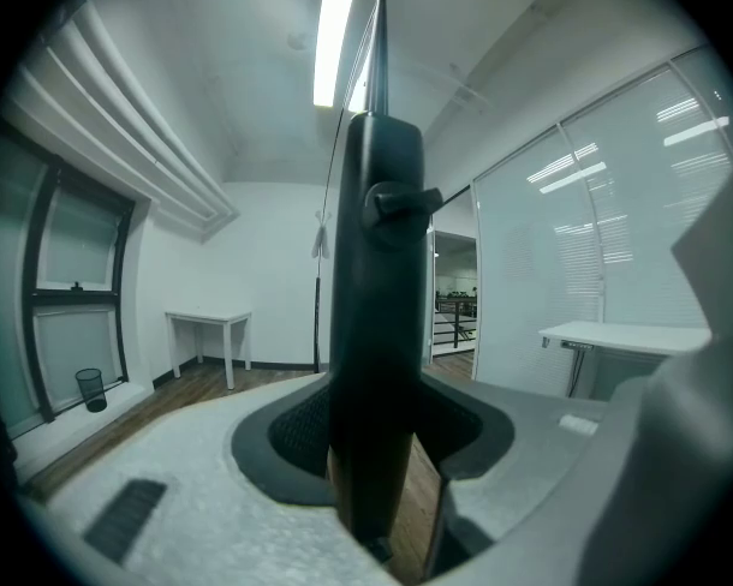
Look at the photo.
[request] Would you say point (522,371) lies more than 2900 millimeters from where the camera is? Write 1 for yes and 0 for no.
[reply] 0
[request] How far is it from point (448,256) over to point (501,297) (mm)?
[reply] About 1665 millimeters
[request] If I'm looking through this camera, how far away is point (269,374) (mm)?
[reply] About 2075 millimeters
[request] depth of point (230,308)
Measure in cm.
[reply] About 207.2 centimeters
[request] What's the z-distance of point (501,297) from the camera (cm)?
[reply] About 146.7 centimeters
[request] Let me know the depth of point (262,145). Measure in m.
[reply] About 2.130 meters
